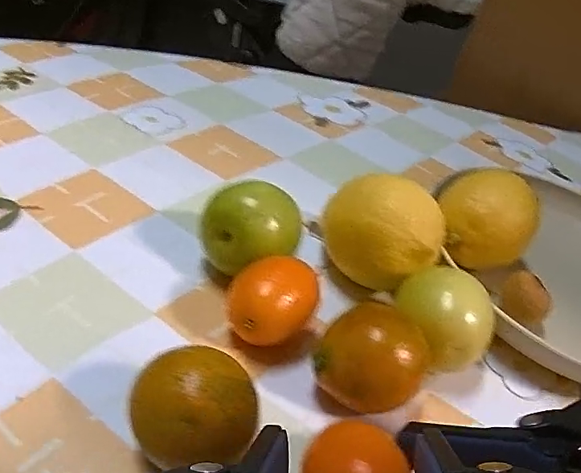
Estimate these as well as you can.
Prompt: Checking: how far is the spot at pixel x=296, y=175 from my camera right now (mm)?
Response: 378

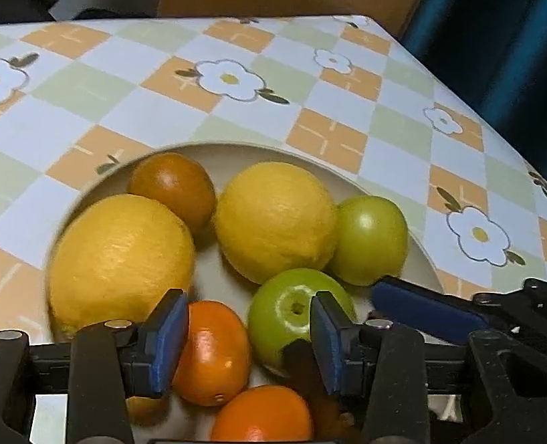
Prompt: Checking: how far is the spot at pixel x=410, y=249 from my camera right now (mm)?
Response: 267

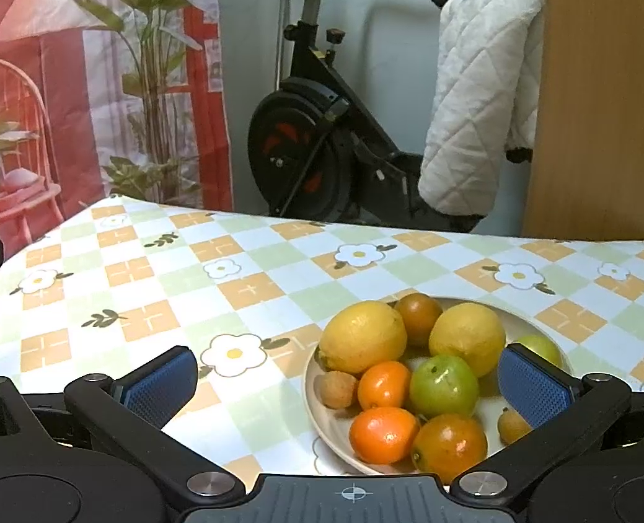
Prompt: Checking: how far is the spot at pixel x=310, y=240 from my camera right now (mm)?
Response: 552

